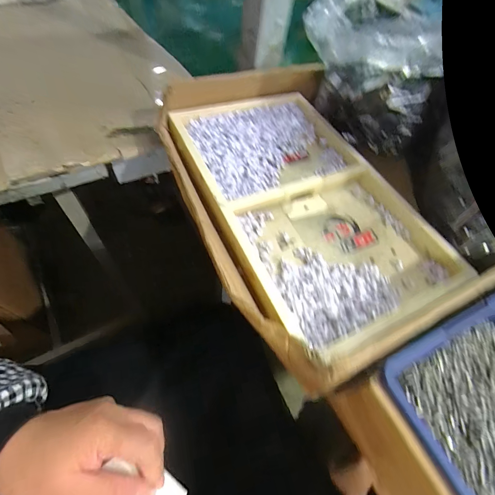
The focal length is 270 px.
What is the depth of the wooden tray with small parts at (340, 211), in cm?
30.3
